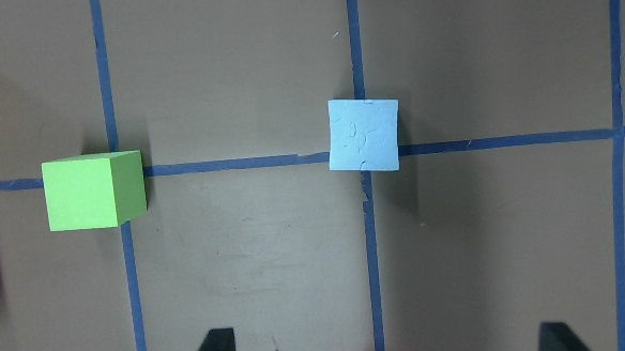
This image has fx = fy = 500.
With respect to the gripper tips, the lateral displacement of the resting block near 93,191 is 23.0 cm left.
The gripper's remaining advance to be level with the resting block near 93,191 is 26.4 cm.
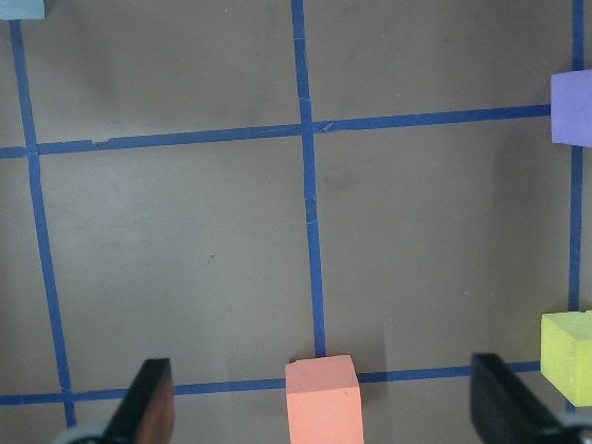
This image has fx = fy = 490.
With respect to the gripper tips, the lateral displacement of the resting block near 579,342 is 23.1 cm right.
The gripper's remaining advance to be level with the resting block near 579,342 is 23.3 cm.
